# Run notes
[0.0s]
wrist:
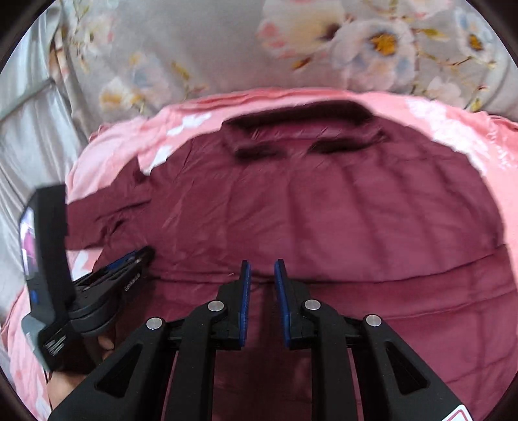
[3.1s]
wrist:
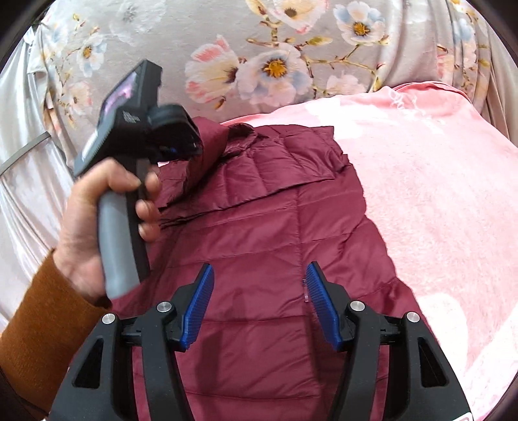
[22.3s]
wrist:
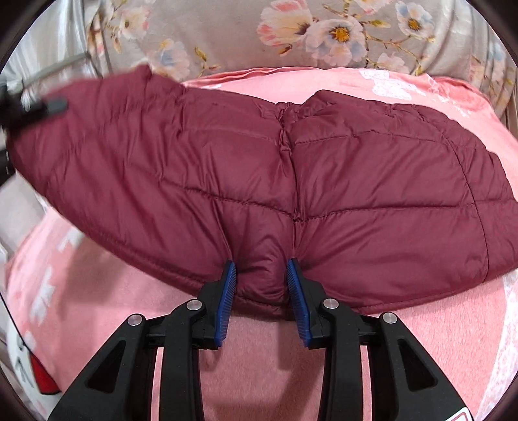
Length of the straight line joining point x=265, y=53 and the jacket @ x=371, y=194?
around 65.3 centimeters

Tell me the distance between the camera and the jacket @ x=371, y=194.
around 11.2 centimeters

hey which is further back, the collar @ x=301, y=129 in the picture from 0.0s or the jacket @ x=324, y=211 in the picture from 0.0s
the collar

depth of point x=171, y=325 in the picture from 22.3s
around 6.2 centimeters

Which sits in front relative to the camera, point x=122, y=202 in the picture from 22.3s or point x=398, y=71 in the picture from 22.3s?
point x=122, y=202 in the picture from 22.3s

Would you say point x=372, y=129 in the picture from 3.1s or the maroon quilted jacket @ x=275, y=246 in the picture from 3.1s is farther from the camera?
point x=372, y=129 in the picture from 3.1s

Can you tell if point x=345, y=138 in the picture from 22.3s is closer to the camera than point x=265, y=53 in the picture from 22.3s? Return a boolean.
true

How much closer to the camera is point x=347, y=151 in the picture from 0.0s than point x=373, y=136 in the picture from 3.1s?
8.5 centimeters

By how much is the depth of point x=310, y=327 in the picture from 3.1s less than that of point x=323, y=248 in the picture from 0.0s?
4.4 centimeters

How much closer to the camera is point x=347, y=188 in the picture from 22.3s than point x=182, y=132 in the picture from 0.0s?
30.7 centimeters

